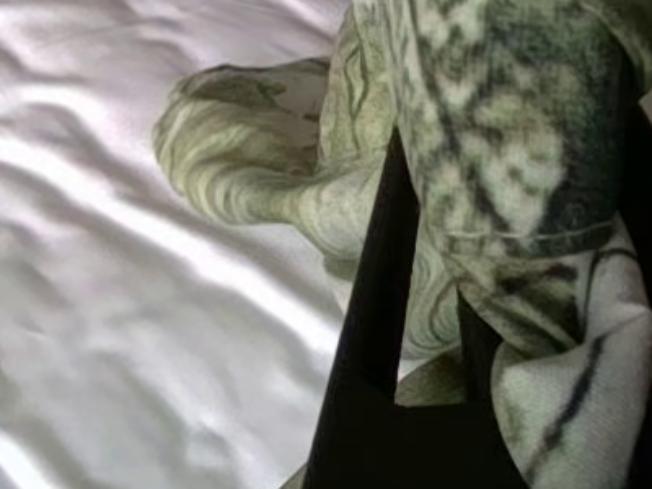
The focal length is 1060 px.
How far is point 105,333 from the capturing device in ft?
1.505

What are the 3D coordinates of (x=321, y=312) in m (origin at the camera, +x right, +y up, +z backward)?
(-0.001, -0.029, -0.471)

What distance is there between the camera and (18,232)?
48.2cm

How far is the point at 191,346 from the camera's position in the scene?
0.458 m

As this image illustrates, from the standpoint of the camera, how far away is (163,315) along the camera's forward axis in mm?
464

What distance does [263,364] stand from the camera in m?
0.454

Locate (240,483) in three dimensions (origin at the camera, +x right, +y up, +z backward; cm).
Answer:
(-3.2, -9.2, -43.1)

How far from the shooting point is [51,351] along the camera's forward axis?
453 mm

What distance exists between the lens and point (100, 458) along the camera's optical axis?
0.431 metres

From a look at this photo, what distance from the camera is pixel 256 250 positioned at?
19.19 inches

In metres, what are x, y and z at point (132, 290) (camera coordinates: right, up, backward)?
(-0.081, -0.019, -0.469)

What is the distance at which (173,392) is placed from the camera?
447 millimetres

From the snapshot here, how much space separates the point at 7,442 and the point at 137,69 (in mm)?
190
